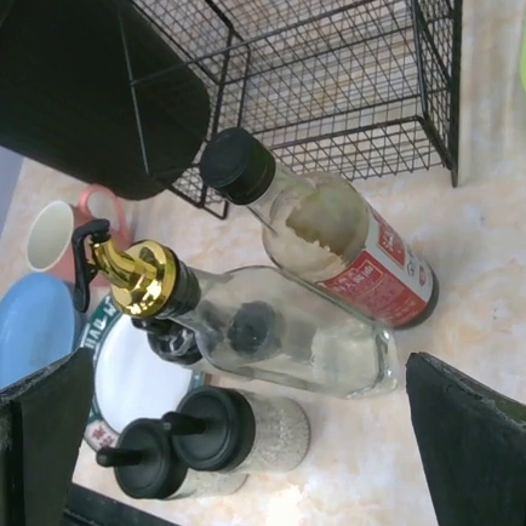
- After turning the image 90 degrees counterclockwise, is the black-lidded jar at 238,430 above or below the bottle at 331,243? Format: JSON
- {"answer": "below"}
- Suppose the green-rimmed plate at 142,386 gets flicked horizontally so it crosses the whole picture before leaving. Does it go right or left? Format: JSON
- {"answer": "right"}
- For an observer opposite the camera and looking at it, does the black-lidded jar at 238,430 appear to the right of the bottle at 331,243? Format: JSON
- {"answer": "yes"}
